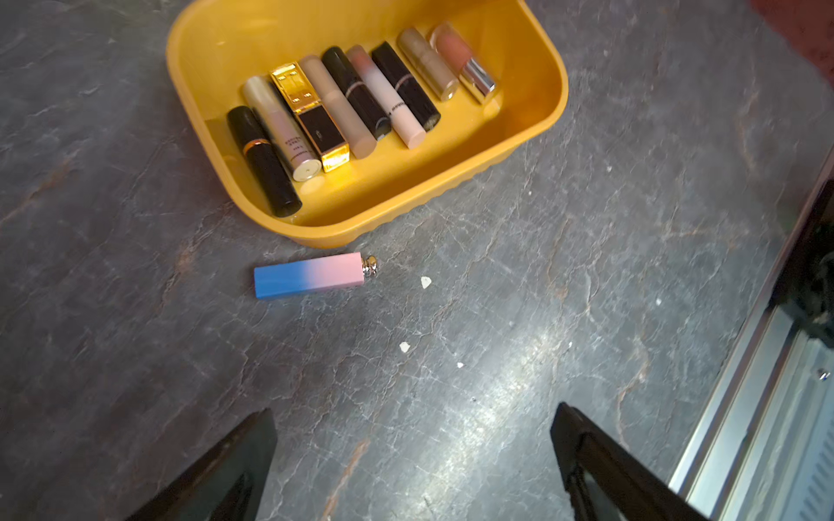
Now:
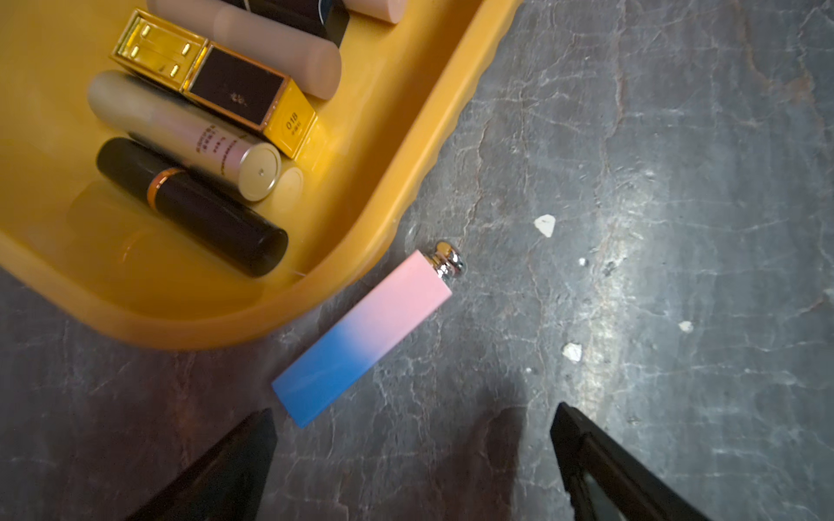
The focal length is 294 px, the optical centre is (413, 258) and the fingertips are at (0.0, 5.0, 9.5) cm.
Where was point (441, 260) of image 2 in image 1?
[367, 264]
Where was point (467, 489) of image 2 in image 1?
[316, 383]
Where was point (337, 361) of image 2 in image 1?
[291, 279]
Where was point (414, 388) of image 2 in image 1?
[319, 318]
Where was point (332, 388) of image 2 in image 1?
[282, 288]
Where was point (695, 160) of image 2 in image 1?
[504, 295]
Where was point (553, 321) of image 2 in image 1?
[403, 327]
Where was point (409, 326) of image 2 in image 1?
[336, 282]
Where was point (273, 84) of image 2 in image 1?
[338, 140]
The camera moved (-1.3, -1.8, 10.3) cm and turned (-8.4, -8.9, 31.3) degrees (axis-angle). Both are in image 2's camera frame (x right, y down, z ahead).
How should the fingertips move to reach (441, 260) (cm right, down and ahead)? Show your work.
In image 1: (367, 264)
Lens distortion: small
Without the rotation = (367, 264) rotated by (8.4, 8.9, -31.3) degrees = (409, 234)
Shift in x = 409 − 441 = -32 px
Pixels from centre = 409 − 413 = -4 px
Depth = (focal length × move right − pixels from centre × move ahead) / shift = (294 × (-1.3) − (-4) × 10.3) / (-32) = (-382.2 − (-41.2)) / (-32) = -341 / (-32) = 10.7 cm
Right of the camera = (x − centre x) × depth / focal length = (441 − 413) × 10.7 / 294 = 1.0 cm
Down from the camera = (y − centre y) × depth / focal length = (260 − 258) × 10.7 / 294 = 0.1 cm
Offset = (right, down, depth) − fingertips = (1.0, 0.1, 10.7) − (0.0, 5.0, 9.5) = (1.0, -4.9, 1.2) cm
Between the fingers? no
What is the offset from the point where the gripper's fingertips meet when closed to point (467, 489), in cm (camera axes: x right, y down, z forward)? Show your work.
In image 1: (316, 383)
Lens distortion: small
Without the rotation = (316, 383) rotated by (8.4, 8.9, -31.3) degrees = (428, 352)
Shift in y = 352 − 489 = -137 px
Pixels from centre = 352 − 258 = 94 px
Depth = (focal length × move down − pixels from centre × move ahead) / shift = (294 × (-1.8) − 94 × 10.3) / (-137) = (-529.2 − 968.2) / (-137) = -1497.4 / (-137) = 10.9 cm
Right of the camera ≈ 2.0 cm
Down from the camera ≈ 8.1 cm
Offset = (right, down, depth) − fingertips = (2.0, 8.1, 10.9) − (0.0, 5.0, 9.5) = (2.0, 3.1, 1.4) cm
Between the fingers? no
